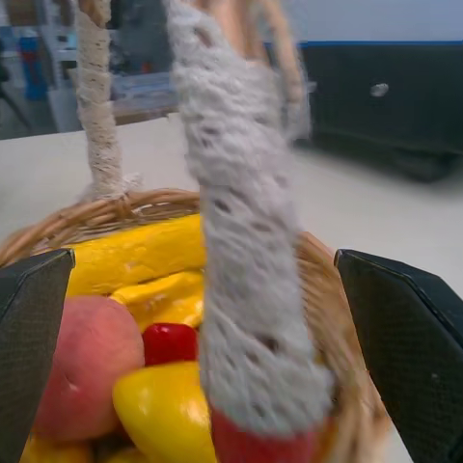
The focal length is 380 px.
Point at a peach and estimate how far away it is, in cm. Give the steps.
Position in the image: (99, 346)
Edges: (77, 439), (112, 300)
Span in pixels = √((112 - 77)² + (439 - 300)²) = 143 px
True span ≈ 5.9 cm
Distance = focal length · true span / span in pixels = 380 · 5.9 / 143 = 15.7 cm
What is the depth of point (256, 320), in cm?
7.6
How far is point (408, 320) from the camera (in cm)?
7.0
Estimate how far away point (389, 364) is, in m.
0.076
